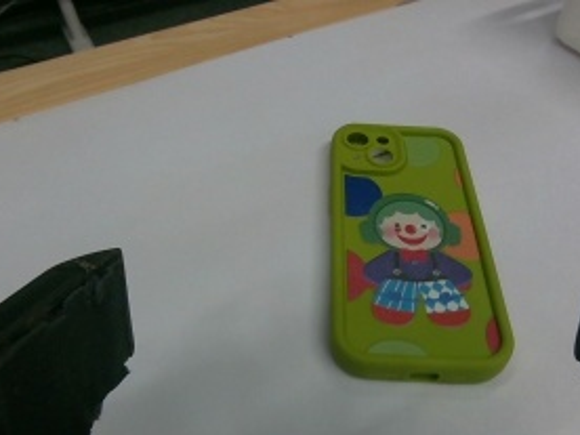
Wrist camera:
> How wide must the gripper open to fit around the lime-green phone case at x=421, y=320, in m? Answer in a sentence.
The width across the lime-green phone case at x=421, y=320 works out to 0.074 m.
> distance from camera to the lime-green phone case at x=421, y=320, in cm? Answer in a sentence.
The camera is separated from the lime-green phone case at x=421, y=320 by 19.3 cm.
